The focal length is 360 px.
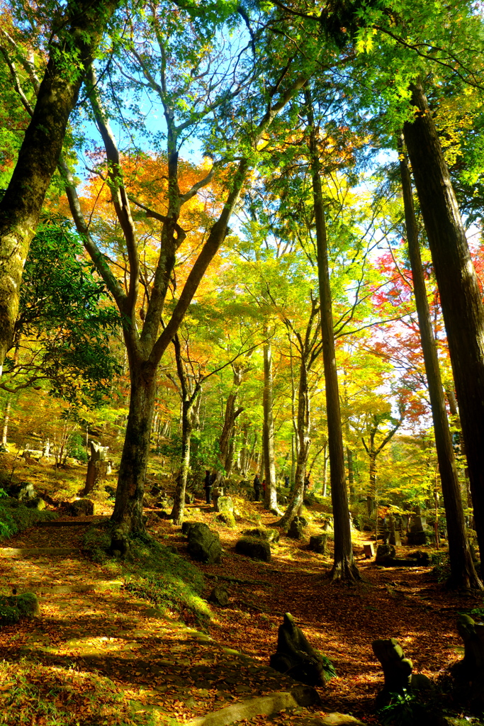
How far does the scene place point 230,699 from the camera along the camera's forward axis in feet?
10.4

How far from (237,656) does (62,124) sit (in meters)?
6.22

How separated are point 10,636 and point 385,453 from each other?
78.2 ft

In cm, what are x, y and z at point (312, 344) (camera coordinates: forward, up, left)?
(1399, 71, -276)

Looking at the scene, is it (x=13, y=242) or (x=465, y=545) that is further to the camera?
(x=465, y=545)

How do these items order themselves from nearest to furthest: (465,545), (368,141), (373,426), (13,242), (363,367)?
(13,242), (465,545), (368,141), (363,367), (373,426)

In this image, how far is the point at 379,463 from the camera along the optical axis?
17.0m

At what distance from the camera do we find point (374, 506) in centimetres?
1942

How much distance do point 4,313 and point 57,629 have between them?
3.31 meters

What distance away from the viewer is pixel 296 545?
491 inches

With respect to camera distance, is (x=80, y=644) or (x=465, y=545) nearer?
(x=80, y=644)

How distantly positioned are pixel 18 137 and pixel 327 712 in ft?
29.7

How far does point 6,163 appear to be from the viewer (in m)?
7.17

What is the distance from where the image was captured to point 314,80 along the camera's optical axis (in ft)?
24.9

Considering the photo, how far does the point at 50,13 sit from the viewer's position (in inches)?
189

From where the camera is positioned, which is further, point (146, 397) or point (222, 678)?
point (146, 397)

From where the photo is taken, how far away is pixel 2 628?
3.51 meters

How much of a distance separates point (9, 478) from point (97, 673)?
1031 centimetres

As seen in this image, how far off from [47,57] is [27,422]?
9.38m

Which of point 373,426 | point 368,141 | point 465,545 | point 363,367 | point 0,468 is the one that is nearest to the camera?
point 465,545

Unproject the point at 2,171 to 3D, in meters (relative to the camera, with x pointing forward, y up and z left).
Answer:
(6.59, 3.54, 4.44)

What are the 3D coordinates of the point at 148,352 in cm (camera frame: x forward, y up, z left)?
(820, 25, 215)

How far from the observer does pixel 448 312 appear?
412 cm
